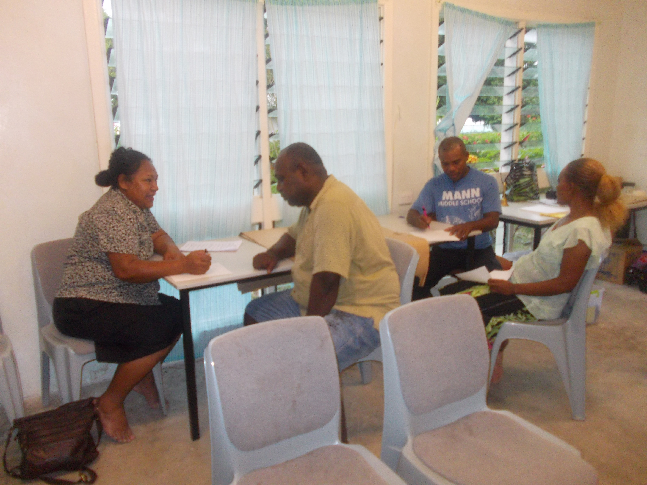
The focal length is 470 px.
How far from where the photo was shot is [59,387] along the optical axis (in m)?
2.18

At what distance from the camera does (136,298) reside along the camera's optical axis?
2246mm

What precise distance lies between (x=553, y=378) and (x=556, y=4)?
329 centimetres

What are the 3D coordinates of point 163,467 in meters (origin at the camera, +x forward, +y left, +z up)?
(2.06, 0.70, -0.99)

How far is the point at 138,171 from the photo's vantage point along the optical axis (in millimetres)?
2201

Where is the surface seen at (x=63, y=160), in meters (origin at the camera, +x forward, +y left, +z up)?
(2.48, 1.38, 0.44)

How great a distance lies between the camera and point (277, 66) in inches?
115

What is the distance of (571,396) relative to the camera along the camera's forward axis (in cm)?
226

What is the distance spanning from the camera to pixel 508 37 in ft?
12.6

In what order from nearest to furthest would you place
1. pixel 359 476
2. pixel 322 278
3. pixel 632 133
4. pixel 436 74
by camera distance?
pixel 359 476, pixel 322 278, pixel 436 74, pixel 632 133

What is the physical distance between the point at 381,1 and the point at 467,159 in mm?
1264

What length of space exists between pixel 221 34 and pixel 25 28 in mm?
979

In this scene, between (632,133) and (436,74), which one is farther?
(632,133)

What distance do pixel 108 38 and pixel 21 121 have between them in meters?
0.63

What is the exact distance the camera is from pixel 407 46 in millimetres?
3422

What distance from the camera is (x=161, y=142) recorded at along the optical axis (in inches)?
105

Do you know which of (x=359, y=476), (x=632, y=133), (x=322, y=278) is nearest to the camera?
(x=359, y=476)

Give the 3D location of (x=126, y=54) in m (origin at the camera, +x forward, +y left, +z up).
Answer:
(2.49, 1.05, 1.00)

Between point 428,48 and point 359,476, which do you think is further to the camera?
point 428,48

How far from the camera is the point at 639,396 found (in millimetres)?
2465

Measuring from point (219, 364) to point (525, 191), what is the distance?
11.5ft

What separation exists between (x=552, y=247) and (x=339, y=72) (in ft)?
5.90

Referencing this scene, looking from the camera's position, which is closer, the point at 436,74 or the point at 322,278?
the point at 322,278
